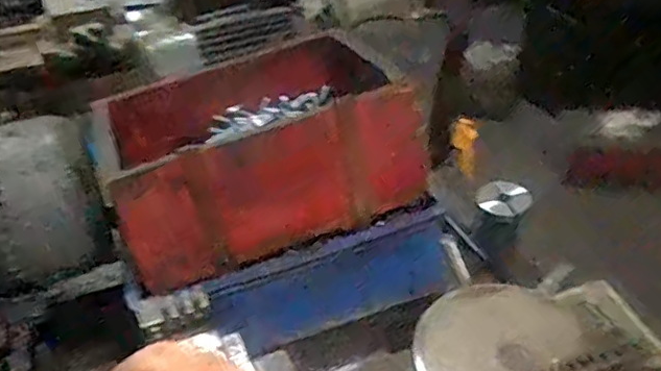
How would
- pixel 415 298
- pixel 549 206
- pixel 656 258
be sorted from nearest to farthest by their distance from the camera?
pixel 415 298 < pixel 656 258 < pixel 549 206

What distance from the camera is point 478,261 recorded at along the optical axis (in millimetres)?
899

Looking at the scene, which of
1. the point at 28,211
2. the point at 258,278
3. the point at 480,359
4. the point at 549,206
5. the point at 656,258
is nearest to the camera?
the point at 480,359

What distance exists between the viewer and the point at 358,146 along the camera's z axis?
72.9 cm

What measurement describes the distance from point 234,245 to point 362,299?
19.6 cm

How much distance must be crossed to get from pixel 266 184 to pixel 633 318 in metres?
0.47

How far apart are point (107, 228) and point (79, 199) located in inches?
1.74

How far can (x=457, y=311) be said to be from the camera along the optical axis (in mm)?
622

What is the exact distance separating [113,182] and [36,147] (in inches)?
4.64

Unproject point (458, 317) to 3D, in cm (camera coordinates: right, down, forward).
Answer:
(12.6, 13.0, 61.8)

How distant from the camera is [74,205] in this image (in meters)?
0.69

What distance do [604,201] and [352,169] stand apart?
63.7 cm

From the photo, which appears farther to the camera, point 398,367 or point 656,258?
point 656,258

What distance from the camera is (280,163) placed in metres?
0.71

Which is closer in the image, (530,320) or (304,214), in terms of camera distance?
(530,320)

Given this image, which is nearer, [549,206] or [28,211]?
[28,211]

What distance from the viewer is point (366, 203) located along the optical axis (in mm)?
767

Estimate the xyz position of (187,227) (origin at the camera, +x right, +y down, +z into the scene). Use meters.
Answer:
(-0.154, 0.045, 0.667)

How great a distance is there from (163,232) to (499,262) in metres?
0.48

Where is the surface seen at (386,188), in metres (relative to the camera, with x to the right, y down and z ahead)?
(0.068, 0.003, 0.764)

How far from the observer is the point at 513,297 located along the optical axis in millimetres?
637

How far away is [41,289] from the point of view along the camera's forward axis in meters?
0.68

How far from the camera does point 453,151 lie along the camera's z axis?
111.8 centimetres
